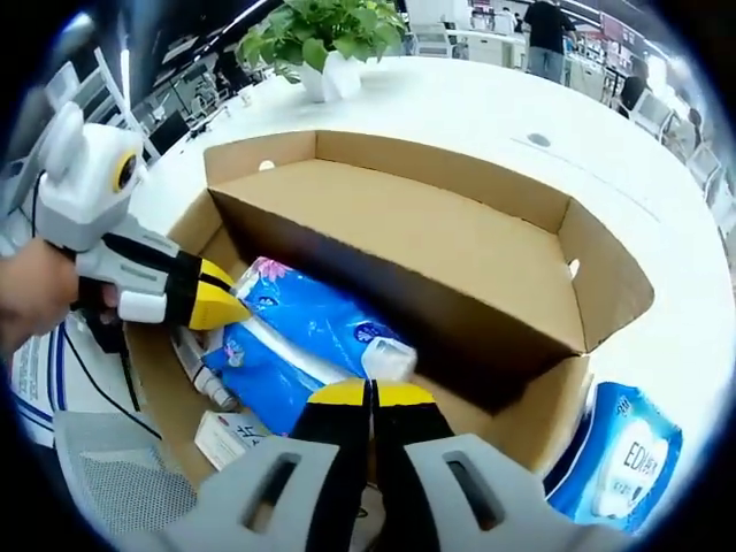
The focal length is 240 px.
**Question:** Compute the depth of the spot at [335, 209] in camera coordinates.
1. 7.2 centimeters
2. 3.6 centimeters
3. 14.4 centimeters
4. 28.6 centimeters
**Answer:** 3

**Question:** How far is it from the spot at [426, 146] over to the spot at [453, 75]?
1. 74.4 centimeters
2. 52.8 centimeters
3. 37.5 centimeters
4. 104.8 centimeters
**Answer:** 2

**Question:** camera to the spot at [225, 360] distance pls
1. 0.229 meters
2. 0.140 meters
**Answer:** 2

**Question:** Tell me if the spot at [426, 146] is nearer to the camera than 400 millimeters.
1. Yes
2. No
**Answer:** 1

